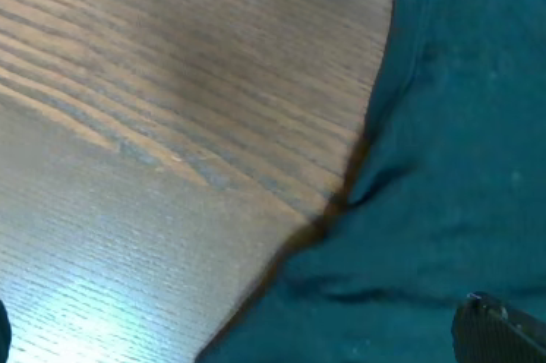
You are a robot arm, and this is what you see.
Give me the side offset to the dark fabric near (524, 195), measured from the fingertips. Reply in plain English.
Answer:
From here, 20.2cm to the right.
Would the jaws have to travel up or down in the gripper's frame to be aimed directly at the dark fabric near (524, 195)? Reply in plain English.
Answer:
Shift down.
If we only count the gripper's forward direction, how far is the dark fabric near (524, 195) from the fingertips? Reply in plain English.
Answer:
Roughly 21.0cm.
